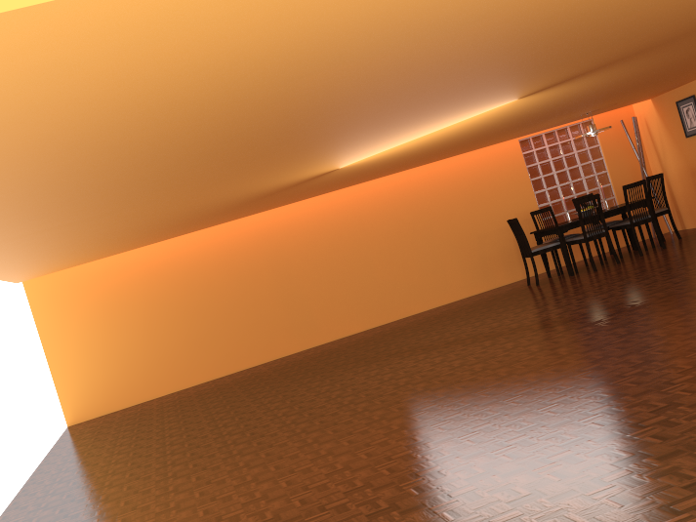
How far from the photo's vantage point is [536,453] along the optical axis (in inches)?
138

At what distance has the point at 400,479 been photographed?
3697 millimetres

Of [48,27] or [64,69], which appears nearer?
[48,27]

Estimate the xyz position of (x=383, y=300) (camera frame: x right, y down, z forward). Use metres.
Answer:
(0.43, 0.48, 10.68)

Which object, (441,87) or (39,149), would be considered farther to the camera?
(441,87)

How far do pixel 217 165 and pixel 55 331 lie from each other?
5.52m

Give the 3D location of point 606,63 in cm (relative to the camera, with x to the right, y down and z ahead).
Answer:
(178, -136, 607)

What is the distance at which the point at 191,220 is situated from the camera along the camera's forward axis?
8.32 metres

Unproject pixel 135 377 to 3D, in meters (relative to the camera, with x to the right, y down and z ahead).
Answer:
(-2.48, 1.35, 9.98)

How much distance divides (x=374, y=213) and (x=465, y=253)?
1.27 metres

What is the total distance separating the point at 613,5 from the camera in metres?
3.99

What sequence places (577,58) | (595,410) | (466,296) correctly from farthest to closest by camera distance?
(466,296) > (577,58) > (595,410)

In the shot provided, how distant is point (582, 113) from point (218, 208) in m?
4.57

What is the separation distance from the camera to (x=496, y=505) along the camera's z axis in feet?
9.93

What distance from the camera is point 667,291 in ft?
21.9

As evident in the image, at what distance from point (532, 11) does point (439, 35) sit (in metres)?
0.41

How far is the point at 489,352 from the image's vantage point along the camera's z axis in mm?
6274

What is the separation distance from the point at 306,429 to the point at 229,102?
101 inches

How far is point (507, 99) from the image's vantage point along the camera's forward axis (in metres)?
6.32

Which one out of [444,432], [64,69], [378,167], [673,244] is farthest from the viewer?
[673,244]

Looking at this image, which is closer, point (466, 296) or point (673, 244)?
point (673, 244)

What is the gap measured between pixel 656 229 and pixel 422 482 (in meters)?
7.01

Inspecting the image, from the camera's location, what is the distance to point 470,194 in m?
11.0
